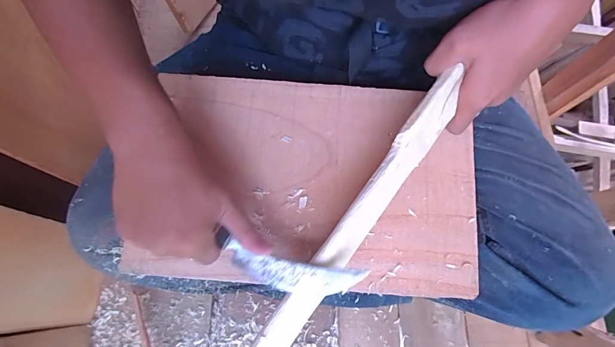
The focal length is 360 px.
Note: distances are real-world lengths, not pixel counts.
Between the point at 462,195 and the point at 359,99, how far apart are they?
141 millimetres

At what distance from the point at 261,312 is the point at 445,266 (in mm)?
286

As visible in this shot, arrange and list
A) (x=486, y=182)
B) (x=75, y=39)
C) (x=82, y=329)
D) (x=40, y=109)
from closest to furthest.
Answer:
(x=75, y=39) → (x=486, y=182) → (x=40, y=109) → (x=82, y=329)

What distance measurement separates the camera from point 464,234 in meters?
0.333

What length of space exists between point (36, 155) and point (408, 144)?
39.1 cm

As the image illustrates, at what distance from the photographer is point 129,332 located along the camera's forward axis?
0.487 m

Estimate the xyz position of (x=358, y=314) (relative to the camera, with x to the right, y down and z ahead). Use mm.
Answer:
(72, 201, 506)

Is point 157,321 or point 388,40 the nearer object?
point 388,40

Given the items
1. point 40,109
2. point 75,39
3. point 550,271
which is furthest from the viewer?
point 40,109

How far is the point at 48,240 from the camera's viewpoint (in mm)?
400

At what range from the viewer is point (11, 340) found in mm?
354

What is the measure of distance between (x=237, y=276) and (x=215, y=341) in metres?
0.226

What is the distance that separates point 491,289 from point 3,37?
0.537 metres

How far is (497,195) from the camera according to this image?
0.349m

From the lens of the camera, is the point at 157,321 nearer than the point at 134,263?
No

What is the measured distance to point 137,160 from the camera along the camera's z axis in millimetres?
256

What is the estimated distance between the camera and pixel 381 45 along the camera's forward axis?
1.216 ft

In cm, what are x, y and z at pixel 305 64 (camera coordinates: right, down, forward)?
(-0.2, -12.8, 41.7)

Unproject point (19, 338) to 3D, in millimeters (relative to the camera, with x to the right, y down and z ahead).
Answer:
(-294, 168, 364)

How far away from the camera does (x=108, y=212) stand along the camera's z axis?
353mm

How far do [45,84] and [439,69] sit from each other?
42.1 cm

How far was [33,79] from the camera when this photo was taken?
38.6 centimetres

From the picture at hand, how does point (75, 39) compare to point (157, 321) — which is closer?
point (75, 39)
